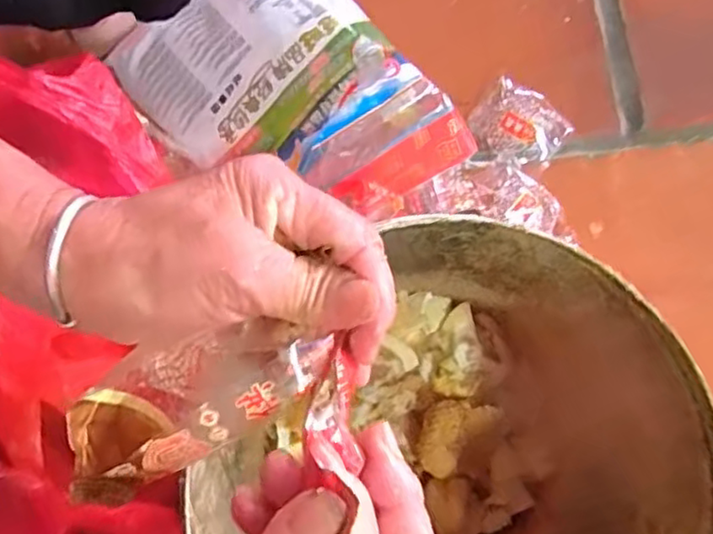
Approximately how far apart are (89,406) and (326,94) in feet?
1.26

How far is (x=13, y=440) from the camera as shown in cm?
47.2

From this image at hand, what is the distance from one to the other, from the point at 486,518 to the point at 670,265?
343 mm

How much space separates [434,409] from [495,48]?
452 millimetres

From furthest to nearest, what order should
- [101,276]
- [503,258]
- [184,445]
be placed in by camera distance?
[503,258] > [184,445] > [101,276]

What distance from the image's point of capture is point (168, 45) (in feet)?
2.00

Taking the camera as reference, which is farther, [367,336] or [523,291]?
[523,291]

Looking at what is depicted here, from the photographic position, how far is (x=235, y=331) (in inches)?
9.46

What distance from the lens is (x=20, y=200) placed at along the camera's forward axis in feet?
0.69

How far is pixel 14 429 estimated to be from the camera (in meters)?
0.48

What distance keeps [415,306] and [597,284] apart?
21.1 centimetres

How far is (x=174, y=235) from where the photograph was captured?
209mm

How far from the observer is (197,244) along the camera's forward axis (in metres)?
0.21

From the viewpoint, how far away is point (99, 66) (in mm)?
443

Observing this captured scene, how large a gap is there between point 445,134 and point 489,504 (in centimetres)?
33.0

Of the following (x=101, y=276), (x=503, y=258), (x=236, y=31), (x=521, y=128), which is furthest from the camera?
(x=521, y=128)

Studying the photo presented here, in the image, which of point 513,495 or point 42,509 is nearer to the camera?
point 42,509

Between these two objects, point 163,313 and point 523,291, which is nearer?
point 163,313

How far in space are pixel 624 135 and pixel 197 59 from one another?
43.7 cm

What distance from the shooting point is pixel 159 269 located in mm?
206

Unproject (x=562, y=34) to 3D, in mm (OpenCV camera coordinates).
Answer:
(235, -264, 740)

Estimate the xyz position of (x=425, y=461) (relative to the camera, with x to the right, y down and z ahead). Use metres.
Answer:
(0.053, 0.151, 0.505)

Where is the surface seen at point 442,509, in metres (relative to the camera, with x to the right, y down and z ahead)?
(0.070, 0.196, 0.526)
